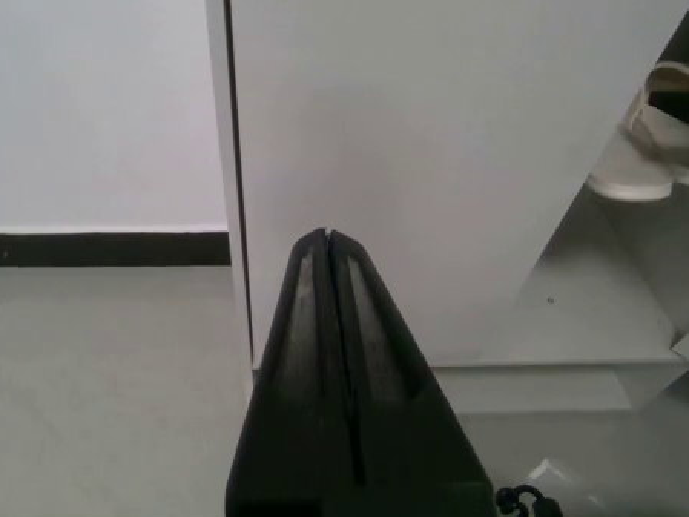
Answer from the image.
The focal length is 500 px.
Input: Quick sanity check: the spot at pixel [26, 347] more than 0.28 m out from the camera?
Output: Yes.
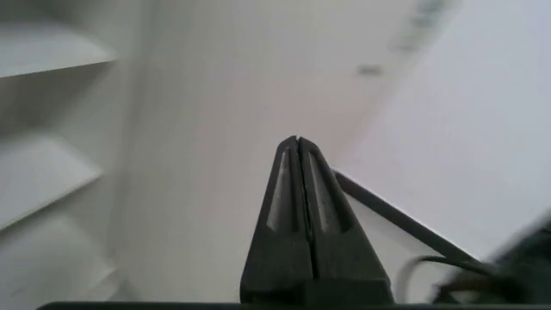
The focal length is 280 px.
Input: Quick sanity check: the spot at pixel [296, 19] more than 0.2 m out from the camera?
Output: Yes.
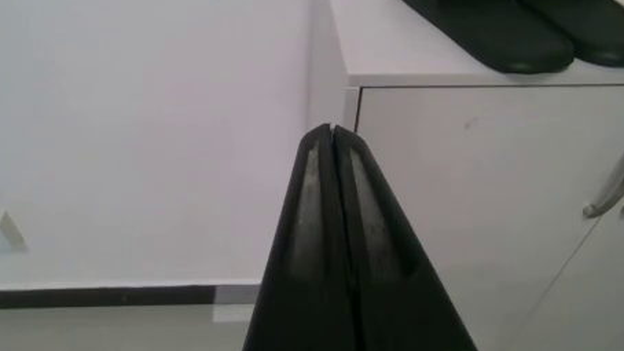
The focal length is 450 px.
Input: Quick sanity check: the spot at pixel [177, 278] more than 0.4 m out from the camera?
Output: Yes.
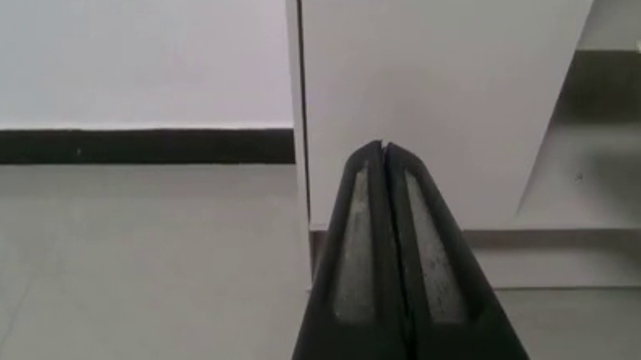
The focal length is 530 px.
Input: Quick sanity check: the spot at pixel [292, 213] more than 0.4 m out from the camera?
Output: Yes.
